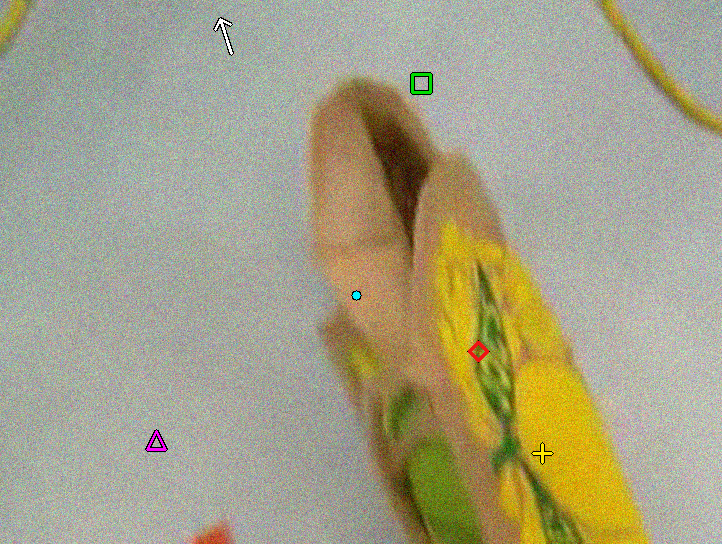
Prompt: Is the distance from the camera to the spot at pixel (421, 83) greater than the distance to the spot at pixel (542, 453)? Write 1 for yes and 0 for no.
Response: 1

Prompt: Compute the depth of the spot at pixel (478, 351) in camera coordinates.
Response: 43.3 centimeters

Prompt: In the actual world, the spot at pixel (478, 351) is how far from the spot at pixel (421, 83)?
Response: 36.7 centimeters

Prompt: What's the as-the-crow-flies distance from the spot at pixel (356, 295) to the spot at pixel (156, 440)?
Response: 42.3 centimeters

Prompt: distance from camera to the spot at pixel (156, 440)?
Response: 70.8 centimeters

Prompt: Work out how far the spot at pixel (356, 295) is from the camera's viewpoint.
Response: 39.2 centimeters

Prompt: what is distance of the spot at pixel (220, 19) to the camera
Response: 76.7 centimeters

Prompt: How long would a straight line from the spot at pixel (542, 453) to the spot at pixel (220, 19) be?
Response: 58.2 centimeters

